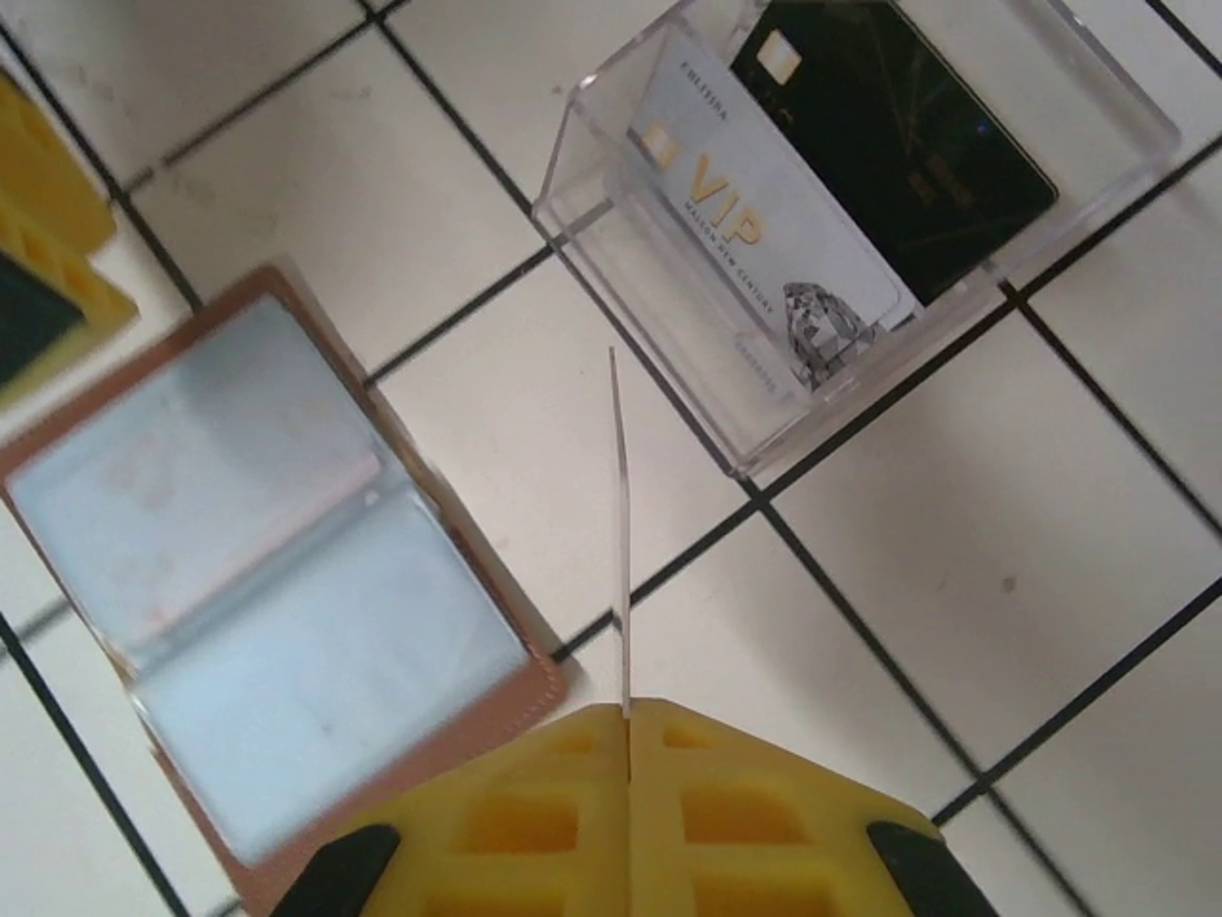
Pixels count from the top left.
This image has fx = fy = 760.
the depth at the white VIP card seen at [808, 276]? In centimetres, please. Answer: 18.8 cm.
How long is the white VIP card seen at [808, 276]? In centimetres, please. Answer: 8.9 cm.
